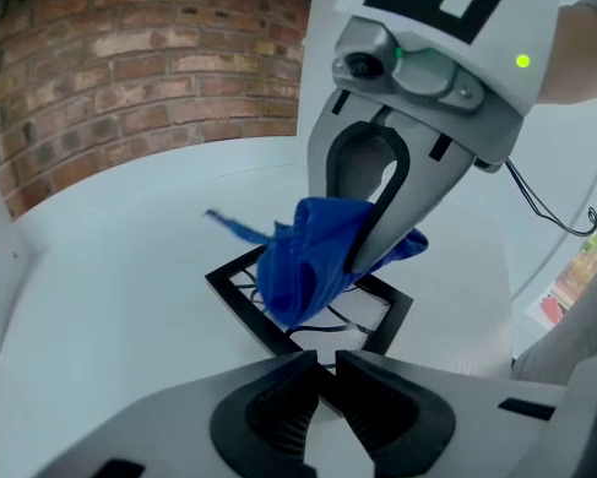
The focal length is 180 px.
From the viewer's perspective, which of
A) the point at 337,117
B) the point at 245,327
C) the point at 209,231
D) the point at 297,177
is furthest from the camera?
the point at 297,177

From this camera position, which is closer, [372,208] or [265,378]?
[265,378]

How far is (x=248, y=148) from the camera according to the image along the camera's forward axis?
44.1cm

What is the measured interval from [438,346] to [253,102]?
0.628m

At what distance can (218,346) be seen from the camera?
0.117m

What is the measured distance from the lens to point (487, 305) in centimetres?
13.8

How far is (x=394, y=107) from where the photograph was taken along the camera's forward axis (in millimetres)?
80

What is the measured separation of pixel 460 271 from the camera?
0.602 feet

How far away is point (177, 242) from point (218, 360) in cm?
16.3

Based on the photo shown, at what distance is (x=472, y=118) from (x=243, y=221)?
25.4 cm

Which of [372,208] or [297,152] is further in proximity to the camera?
[297,152]

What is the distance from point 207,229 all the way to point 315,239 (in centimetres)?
19.3

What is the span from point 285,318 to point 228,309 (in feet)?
0.215

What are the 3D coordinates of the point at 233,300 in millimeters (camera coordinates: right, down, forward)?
(-54, 50, 144)

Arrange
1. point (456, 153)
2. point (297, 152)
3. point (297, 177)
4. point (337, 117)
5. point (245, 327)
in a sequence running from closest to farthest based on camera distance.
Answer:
point (456, 153), point (337, 117), point (245, 327), point (297, 177), point (297, 152)

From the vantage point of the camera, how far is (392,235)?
9.8 centimetres

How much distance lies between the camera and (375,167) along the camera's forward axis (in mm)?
136

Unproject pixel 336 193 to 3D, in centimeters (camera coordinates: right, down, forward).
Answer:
(2.6, -3.3, 12.7)

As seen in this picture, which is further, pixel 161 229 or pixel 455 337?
pixel 161 229

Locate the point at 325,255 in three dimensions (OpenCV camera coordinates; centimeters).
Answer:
(1.4, 0.8, 9.4)

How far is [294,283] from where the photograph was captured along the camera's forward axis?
9.7cm

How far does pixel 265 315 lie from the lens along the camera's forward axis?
0.134 meters

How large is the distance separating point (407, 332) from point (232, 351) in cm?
13.8
